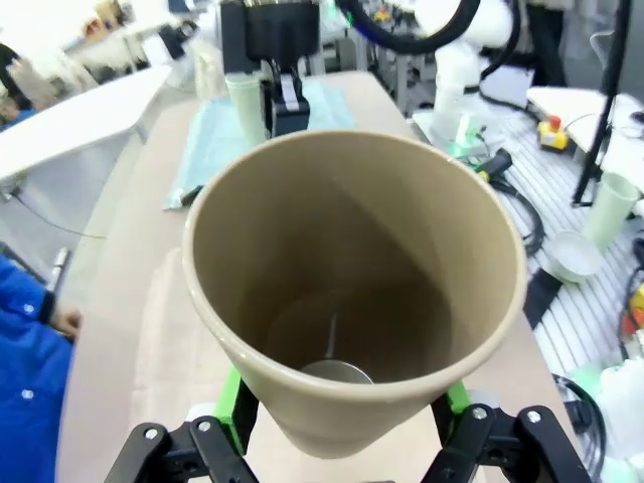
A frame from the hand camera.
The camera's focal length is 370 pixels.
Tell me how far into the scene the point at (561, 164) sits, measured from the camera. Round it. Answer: 0.82 meters
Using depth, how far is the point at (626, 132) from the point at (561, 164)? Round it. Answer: 0.34 meters
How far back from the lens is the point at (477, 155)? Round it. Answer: 0.85 meters
